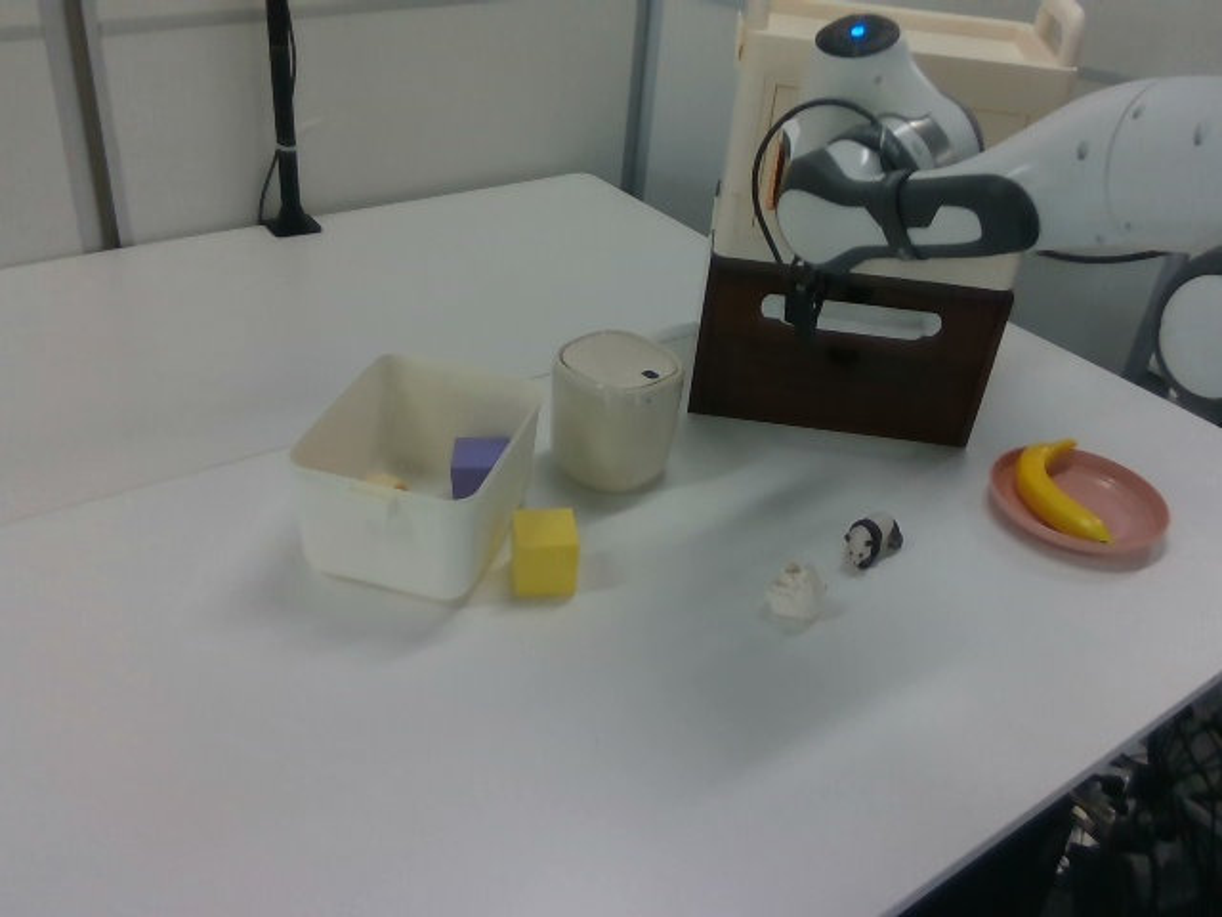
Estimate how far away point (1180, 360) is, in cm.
64.3
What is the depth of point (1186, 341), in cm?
63.5
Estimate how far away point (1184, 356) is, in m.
0.639
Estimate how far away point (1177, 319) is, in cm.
64.3
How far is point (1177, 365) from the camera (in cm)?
64.9
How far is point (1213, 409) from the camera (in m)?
0.643
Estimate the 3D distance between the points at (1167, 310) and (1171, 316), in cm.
0.7
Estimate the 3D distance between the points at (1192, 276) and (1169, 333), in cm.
3.3
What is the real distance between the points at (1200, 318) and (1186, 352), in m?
0.021
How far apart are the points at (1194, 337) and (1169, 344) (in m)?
0.022
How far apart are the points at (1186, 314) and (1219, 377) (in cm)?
3.9
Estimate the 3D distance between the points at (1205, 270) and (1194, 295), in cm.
1.5
